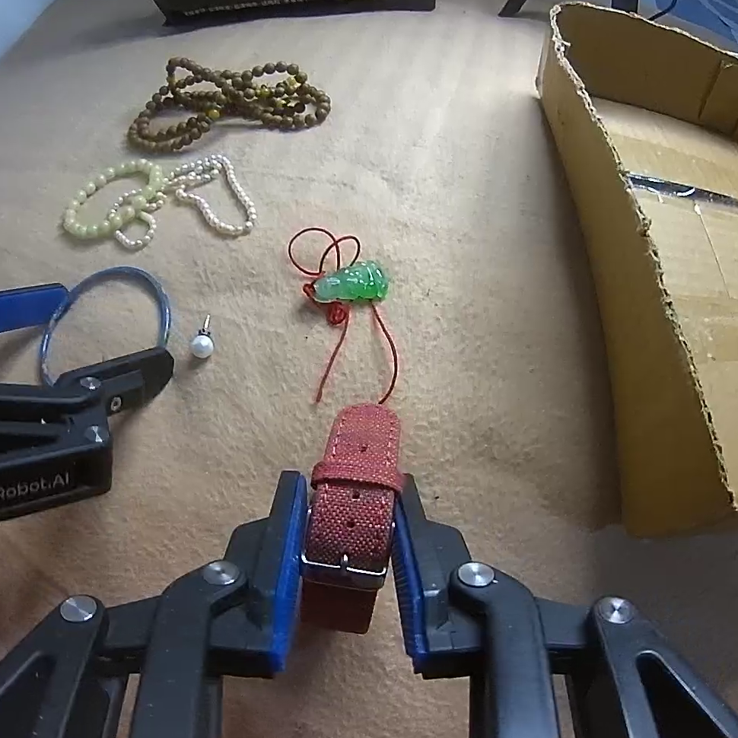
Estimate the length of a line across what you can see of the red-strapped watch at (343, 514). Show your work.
Actual size ≈ 1.9 cm
Endpoints: (309, 508), (392, 523)
Size in pixels = √((392 - 309)² + (523 - 508)²) = 84 px
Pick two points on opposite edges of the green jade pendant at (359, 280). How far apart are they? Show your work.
Actual size ≈ 2.9 cm
Endpoints: (314, 282), (388, 280)
Size in pixels = √((388 - 314)² + (282 - 280)²) = 74 px
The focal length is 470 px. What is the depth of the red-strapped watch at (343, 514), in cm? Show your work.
Distance = focal length · actual size / size in pixels = 470 · 1.9 / 84 = 10.6 cm
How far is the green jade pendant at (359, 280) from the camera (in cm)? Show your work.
Distance = focal length · actual size / size in pixels = 470 · 2.9 / 74 = 18.4 cm
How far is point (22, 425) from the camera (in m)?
0.104
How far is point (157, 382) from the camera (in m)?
0.172
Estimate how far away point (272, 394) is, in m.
0.170
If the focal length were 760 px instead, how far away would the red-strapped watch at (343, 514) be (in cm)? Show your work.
Distance = focal length · actual size / size in pixels = 760 · 1.9 / 84 = 17.2 cm
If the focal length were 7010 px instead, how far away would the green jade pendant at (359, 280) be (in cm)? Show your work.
Distance = focal length · actual size / size in pixels = 7010 · 2.9 / 74 = 274.7 cm
